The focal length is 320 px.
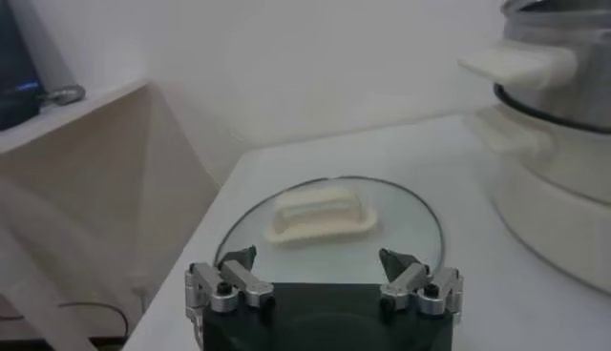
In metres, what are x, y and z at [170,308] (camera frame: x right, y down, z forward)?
(-0.159, 0.153, 0.364)

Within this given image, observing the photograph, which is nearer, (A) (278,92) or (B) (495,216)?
(B) (495,216)

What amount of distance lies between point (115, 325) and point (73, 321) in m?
0.155

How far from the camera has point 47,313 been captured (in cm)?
93.2

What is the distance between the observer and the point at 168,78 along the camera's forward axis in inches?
26.35

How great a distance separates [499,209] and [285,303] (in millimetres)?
312

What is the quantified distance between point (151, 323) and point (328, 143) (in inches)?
17.07

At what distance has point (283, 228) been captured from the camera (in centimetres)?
38.0

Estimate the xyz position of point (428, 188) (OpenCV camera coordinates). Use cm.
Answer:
(17.0, 1.6, 44.0)

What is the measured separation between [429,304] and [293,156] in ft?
1.650

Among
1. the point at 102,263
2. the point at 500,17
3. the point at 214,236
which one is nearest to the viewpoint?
the point at 214,236

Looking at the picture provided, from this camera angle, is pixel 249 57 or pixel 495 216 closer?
pixel 495 216

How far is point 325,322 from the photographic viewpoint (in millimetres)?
134

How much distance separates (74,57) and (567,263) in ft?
2.950

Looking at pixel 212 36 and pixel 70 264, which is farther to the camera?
pixel 70 264

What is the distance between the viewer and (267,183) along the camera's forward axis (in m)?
0.558

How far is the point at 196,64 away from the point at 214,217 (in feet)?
1.121

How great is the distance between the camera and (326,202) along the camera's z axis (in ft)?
1.144

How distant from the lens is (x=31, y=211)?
894mm

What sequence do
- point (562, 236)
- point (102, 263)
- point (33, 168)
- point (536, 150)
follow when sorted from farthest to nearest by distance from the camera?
point (102, 263)
point (33, 168)
point (562, 236)
point (536, 150)

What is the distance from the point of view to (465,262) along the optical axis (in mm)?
320

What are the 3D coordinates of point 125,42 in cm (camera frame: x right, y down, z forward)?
(-37.6, -27.9, 64.5)

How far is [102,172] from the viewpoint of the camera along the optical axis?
0.802 meters
